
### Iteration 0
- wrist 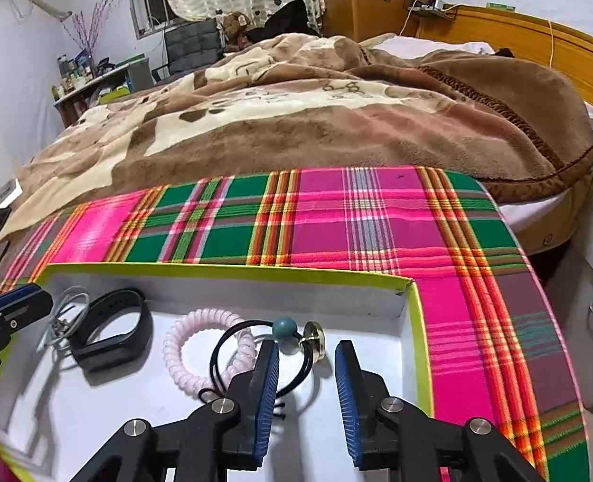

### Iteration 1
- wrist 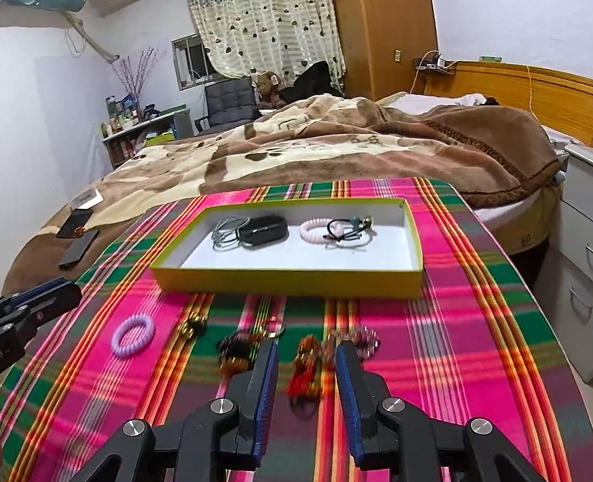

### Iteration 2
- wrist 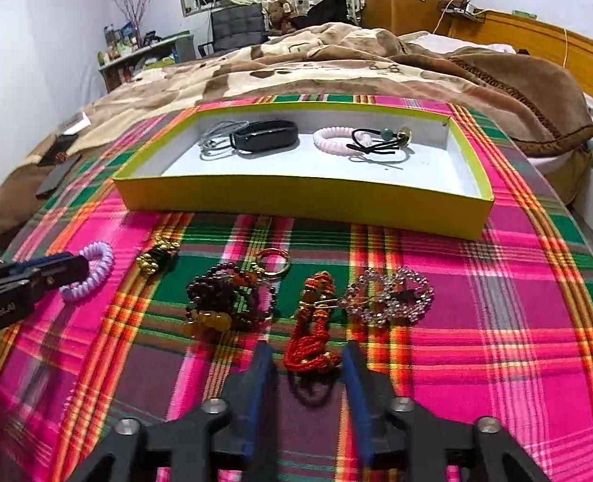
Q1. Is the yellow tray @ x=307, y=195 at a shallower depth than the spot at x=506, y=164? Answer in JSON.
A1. {"answer": true}

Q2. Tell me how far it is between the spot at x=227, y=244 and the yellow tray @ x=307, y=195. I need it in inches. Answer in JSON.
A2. {"answer_in": 2.3}

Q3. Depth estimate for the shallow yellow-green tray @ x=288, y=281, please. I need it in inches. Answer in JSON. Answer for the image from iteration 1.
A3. {"answer_in": 10.3}

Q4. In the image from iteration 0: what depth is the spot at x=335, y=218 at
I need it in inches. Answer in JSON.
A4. {"answer_in": 8.8}

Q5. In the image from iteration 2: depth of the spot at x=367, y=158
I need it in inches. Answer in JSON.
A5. {"answer_in": 9.4}

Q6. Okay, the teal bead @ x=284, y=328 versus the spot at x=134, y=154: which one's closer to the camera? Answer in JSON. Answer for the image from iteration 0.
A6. {"answer": "teal bead @ x=284, y=328"}

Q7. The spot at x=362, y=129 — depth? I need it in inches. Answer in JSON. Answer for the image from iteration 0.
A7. {"answer_in": 19.0}

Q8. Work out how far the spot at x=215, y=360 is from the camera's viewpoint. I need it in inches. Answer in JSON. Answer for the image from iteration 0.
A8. {"answer_in": 5.2}

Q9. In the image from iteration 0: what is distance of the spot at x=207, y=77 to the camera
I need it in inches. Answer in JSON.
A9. {"answer_in": 38.2}

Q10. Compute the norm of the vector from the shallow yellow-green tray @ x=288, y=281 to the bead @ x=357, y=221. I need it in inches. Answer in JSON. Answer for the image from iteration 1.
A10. {"answer_in": 5.5}

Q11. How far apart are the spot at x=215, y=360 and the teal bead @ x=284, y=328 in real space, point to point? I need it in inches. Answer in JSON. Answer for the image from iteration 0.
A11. {"answer_in": 1.5}

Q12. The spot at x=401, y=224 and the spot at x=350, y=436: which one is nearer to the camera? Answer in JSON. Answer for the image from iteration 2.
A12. {"answer": "spot at x=350, y=436"}

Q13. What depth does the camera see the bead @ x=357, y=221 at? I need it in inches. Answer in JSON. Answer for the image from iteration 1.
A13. {"answer_in": 14.0}

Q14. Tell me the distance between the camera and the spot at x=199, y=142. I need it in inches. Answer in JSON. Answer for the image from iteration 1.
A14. {"answer_in": 56.1}

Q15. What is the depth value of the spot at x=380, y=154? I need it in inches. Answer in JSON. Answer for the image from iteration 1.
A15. {"answer_in": 32.9}

